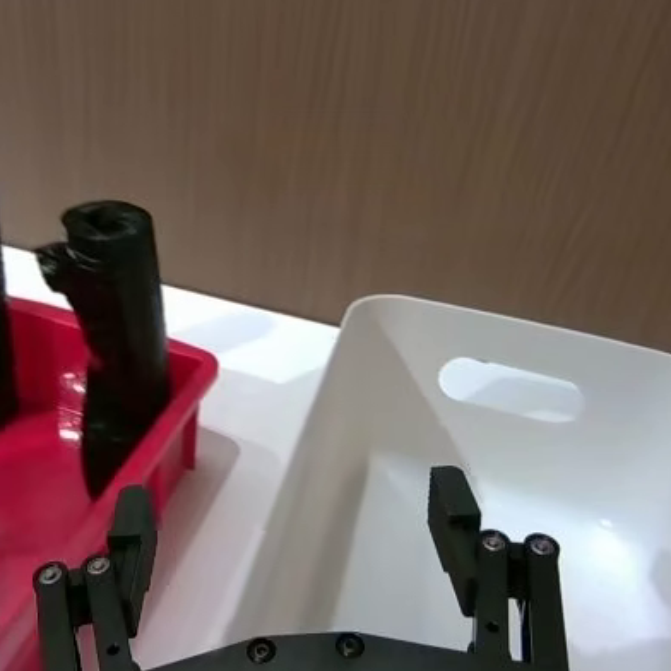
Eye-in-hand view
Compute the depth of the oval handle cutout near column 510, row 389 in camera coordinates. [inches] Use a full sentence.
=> From where the picture was taken, the oval handle cutout near column 510, row 389 is about 14.7 in away.
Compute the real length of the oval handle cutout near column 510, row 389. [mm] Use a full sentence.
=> Measured along its longest side, the oval handle cutout near column 510, row 389 is about 80 mm.
